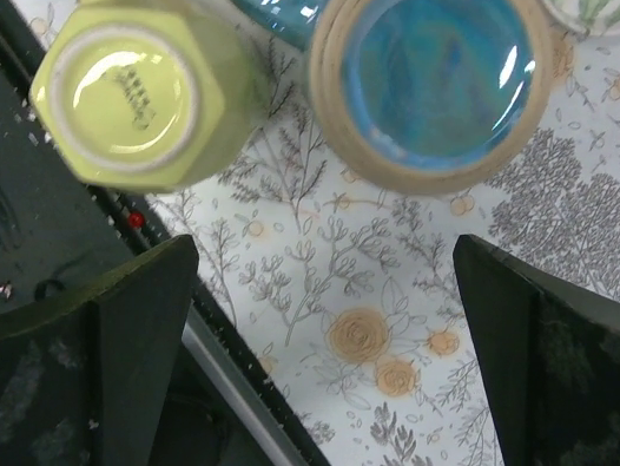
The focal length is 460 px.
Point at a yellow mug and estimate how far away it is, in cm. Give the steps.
Position in the image: (151, 94)
Edge pixels: (63, 28), (229, 162)
Size in pixels = sqrt((229 - 63)^2 + (162 - 28)^2) = 213 px
Physical size: about 7.0 cm
Depth = focal length * physical size / size in pixels = 460 * 7.0 / 213 = 15.1 cm
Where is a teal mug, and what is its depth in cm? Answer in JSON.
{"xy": [426, 50], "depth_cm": 14.9}
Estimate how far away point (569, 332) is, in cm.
7.9
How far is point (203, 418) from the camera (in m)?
0.28
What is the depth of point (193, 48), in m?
0.15
